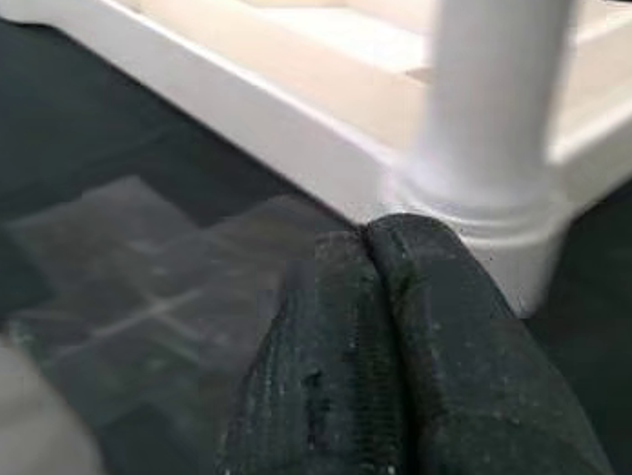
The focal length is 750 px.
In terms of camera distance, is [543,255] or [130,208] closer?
[543,255]

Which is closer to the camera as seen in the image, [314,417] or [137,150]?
[314,417]

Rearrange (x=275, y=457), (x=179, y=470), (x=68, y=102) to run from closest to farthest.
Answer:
(x=275, y=457), (x=179, y=470), (x=68, y=102)

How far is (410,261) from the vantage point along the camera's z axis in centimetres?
8.2

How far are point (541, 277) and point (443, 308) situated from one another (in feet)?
0.432

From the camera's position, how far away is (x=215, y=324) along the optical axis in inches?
8.20

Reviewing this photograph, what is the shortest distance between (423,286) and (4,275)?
0.181 m

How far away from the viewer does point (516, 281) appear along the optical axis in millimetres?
191

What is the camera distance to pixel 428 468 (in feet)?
0.208

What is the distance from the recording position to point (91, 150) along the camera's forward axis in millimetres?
284

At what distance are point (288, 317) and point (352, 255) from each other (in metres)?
0.012

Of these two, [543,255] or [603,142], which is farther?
[603,142]

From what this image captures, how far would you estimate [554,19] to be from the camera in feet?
0.511

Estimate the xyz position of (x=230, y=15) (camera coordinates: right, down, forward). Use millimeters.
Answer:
(-35, -90, 293)

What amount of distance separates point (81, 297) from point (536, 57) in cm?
14.1

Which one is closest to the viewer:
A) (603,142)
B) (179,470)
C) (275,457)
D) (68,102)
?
(275,457)

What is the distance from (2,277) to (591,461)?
20.0 centimetres

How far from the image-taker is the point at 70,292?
218 mm

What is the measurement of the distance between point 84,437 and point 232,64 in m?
0.151

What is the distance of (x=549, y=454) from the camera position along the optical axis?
6.2 centimetres

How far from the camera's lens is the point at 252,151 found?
278mm

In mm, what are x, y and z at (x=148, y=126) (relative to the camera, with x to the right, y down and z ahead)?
(-68, -46, 299)

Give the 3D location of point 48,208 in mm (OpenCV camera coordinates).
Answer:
(-91, -10, 252)
